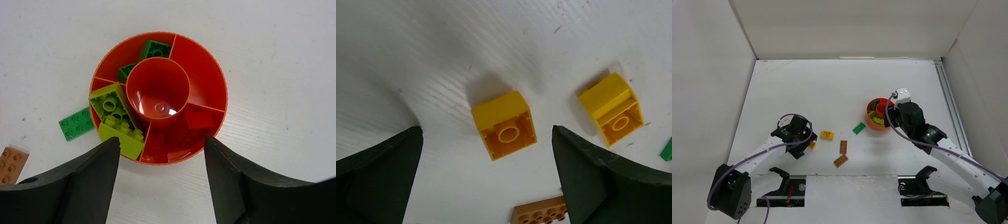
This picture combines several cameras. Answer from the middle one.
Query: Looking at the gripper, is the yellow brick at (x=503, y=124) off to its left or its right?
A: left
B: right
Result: B
